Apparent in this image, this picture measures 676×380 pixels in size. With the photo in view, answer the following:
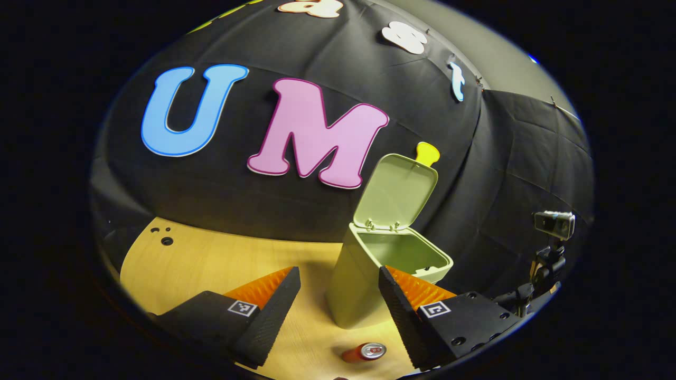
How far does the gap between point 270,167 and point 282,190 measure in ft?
0.302

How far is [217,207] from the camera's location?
1.451ft

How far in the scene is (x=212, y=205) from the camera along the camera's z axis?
431 millimetres

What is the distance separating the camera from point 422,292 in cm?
9.0

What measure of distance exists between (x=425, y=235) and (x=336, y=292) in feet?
2.452

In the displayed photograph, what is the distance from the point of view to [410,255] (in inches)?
16.01

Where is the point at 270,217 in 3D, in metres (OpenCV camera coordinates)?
(-0.225, 0.083, 0.525)

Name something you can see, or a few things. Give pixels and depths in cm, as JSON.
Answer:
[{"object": "garbage bin", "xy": [364, 274], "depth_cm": 26.3}]

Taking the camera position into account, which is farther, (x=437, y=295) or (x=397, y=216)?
(x=397, y=216)

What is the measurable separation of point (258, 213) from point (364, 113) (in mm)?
483

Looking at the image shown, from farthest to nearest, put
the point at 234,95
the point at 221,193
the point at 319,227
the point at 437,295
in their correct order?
the point at 319,227, the point at 221,193, the point at 234,95, the point at 437,295

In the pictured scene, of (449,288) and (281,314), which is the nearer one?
(281,314)

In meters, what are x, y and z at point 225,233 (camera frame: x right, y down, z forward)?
(-0.435, 0.169, 0.535)

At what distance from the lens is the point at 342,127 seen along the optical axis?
0.453 m

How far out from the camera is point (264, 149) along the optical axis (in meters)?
0.407

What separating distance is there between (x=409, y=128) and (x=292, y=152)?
0.415 meters

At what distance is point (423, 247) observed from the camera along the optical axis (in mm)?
371

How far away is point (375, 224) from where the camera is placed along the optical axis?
40.0 cm
